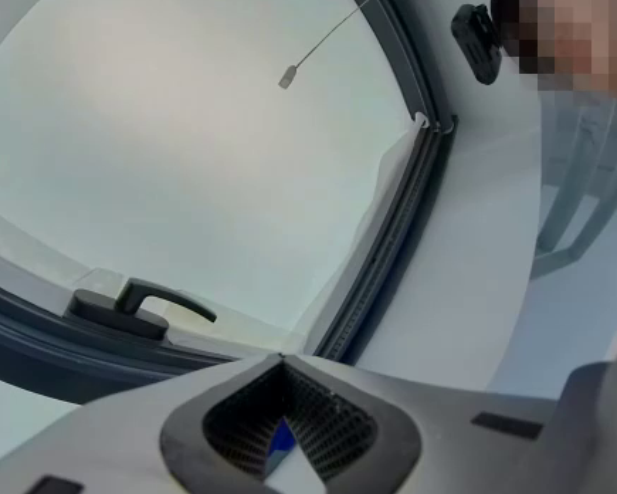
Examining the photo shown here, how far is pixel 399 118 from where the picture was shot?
0.49 meters

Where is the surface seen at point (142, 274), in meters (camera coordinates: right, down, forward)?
(-0.201, 0.034, 0.214)

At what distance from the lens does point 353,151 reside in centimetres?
40.9

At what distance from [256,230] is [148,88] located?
0.23m

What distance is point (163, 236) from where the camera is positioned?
0.22 m

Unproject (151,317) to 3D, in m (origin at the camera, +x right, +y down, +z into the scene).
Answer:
(-0.188, 0.086, 0.211)

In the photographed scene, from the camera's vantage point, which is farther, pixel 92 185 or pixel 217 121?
pixel 217 121

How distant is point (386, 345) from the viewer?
42.5cm

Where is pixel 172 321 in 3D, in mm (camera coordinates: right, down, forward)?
(-188, 106, 255)

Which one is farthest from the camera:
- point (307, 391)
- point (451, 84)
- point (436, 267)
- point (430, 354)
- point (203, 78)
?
point (451, 84)

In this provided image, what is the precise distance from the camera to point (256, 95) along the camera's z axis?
0.25 metres

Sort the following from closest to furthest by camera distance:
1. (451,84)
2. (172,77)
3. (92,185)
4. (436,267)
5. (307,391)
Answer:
(307,391) → (92,185) → (172,77) → (436,267) → (451,84)

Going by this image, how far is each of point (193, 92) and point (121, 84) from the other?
0.275 ft

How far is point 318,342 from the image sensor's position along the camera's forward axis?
44.9 cm

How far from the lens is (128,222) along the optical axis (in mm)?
191

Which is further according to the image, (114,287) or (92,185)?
(114,287)

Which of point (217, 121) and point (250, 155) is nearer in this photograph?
point (217, 121)

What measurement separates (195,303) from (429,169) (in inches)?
23.31

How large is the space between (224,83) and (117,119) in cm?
13.8

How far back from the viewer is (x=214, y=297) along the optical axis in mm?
291

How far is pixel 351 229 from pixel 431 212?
0.22 meters

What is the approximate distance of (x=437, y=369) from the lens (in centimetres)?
35.3

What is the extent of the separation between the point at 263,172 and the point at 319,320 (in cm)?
33.1
